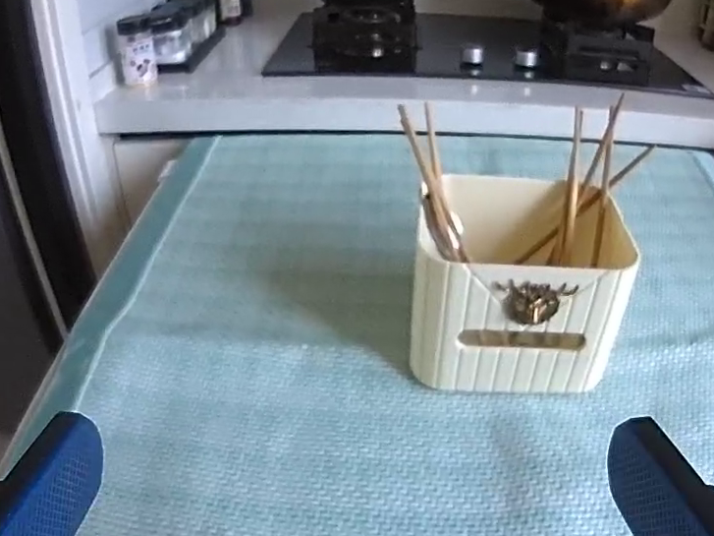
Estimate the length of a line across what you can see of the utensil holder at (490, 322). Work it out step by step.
Real span: about 17.9 cm
Opposite edges: (520, 393), (531, 179)
Span in pixels = sqrt((531 - 520)^2 + (393 - 179)^2) = 214 px
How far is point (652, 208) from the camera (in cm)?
70.3
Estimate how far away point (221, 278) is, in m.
0.598
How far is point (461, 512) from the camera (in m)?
0.381
